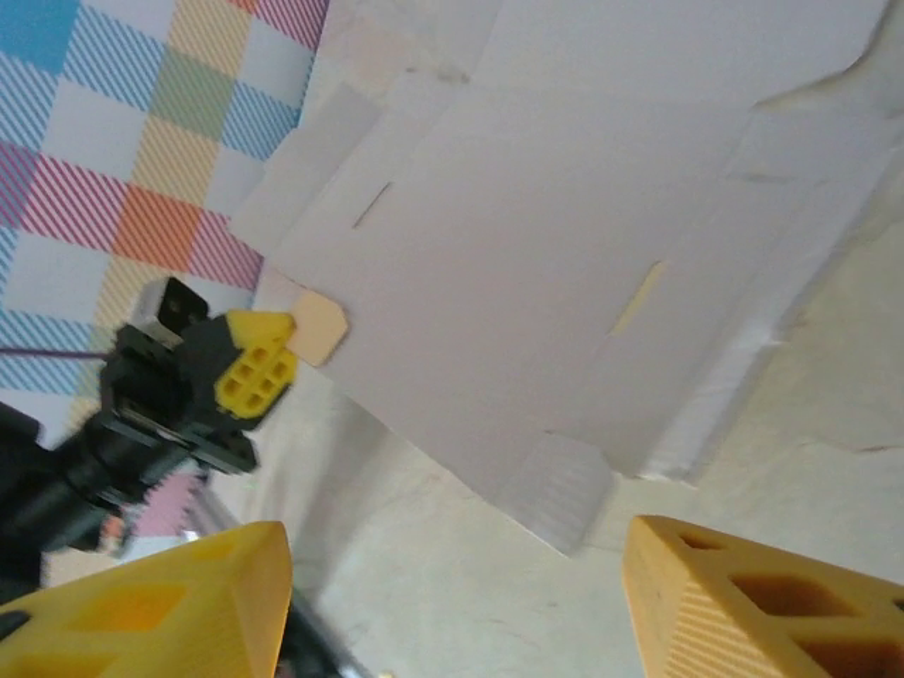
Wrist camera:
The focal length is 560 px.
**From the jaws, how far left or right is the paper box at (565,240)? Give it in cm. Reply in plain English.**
The lateral shift required before the jaws line up with the paper box at (565,240) is 5.8 cm right.

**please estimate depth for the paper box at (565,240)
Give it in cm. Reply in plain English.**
The distance between the lens and the paper box at (565,240) is 27.9 cm.

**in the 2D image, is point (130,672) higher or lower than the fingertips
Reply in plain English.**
Point (130,672) is lower in the 2D image.

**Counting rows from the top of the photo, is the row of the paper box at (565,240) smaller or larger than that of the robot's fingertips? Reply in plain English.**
The row number is smaller for the paper box at (565,240).

